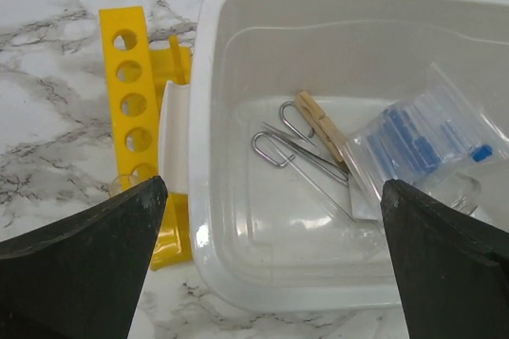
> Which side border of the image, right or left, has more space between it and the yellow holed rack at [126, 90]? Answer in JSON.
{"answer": "right"}
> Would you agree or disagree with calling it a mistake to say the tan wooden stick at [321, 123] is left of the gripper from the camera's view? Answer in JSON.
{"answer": "agree"}
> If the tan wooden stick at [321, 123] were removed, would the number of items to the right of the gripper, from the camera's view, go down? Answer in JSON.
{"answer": "yes"}
